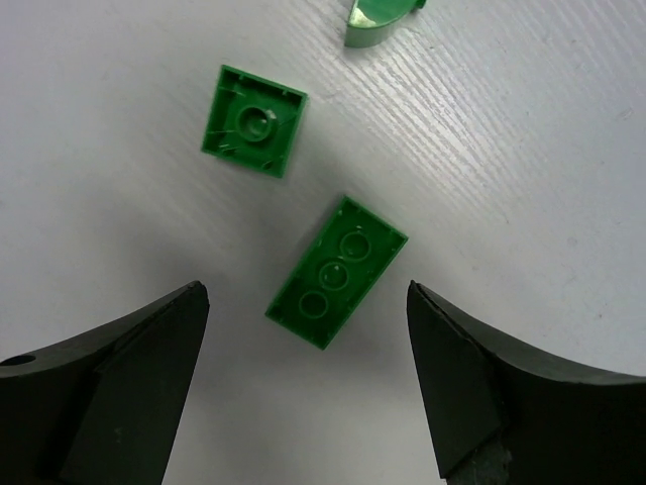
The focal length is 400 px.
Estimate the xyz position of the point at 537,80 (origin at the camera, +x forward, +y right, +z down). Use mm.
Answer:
(155, 85, -67)

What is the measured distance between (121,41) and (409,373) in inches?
7.60

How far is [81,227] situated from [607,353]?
0.25m

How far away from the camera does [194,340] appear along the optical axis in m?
0.14

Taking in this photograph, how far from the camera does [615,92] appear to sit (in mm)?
155

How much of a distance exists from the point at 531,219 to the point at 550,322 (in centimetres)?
5.2

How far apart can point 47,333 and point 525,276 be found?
231 millimetres

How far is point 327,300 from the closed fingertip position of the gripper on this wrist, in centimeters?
2.7

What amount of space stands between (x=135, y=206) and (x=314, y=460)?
0.520 feet

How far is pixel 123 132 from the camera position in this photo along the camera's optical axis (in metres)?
0.17

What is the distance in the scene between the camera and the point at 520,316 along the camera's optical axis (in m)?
0.18

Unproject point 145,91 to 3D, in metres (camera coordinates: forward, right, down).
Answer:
(0.161, -0.073, -0.064)

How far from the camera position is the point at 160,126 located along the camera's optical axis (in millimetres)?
165

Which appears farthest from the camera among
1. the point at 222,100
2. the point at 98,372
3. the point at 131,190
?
the point at 131,190

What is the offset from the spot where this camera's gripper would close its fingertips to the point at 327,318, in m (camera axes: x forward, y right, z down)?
(0.029, 0.008, 0.015)

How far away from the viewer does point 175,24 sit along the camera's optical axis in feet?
0.50

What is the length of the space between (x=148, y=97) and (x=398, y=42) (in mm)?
103

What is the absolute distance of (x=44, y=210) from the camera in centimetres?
17.7

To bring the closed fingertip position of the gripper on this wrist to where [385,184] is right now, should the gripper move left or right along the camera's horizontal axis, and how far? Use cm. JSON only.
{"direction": "right", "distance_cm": 3.3}

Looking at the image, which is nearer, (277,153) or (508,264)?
(277,153)

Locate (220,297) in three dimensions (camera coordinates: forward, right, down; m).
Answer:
(0.186, -0.048, 0.023)

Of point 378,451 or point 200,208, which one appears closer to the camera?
point 200,208

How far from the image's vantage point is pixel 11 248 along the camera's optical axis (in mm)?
182

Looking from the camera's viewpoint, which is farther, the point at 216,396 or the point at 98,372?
the point at 216,396

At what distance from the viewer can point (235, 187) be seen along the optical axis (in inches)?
6.73

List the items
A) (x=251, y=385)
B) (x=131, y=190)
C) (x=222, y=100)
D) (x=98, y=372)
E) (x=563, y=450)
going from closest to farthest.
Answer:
(x=563, y=450), (x=98, y=372), (x=222, y=100), (x=131, y=190), (x=251, y=385)

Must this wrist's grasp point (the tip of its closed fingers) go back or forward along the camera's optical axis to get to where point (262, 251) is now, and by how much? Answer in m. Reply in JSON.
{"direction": "forward", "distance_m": 0.029}
